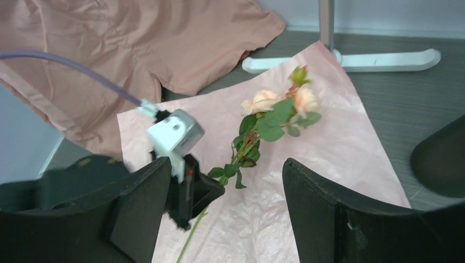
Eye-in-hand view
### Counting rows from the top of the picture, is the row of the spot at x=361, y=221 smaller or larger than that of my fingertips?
The row number is larger for the spot at x=361, y=221.

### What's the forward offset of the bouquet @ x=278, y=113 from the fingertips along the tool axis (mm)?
Looks like 167 millimeters.

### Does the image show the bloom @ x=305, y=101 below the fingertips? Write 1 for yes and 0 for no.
0.

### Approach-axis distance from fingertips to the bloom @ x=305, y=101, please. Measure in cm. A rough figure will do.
Around 19 centimeters forward.

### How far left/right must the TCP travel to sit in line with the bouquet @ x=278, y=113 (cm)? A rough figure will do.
Something like 8 centimeters right.

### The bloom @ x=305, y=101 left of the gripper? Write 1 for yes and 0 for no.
0

